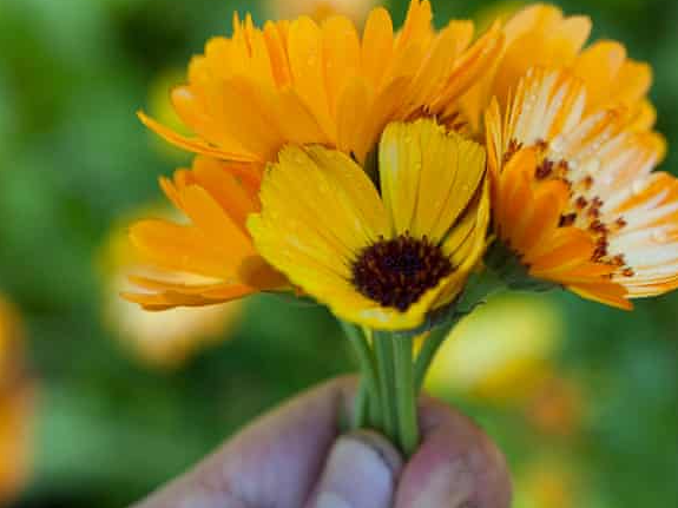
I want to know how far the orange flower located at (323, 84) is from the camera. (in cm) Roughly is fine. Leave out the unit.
27
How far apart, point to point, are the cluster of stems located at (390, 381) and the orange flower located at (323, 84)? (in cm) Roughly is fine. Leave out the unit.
6
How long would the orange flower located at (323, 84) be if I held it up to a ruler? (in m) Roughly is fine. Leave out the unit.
0.06
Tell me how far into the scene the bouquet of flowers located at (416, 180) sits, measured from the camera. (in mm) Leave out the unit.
270
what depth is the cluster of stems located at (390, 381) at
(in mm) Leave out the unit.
298
